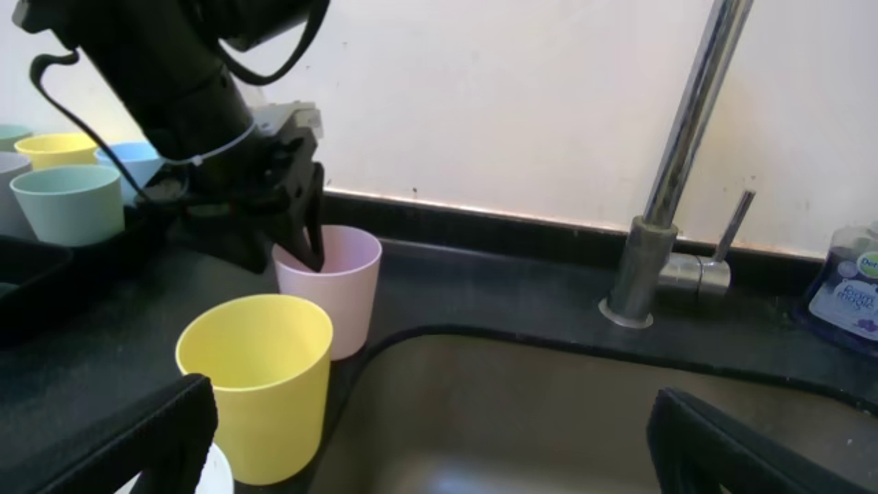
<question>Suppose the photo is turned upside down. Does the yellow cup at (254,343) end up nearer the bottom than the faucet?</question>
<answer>No</answer>
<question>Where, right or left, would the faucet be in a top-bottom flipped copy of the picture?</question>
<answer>Right</answer>
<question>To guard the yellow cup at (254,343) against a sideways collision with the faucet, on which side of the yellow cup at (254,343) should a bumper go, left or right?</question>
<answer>Right</answer>
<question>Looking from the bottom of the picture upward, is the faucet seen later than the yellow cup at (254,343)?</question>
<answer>Yes</answer>
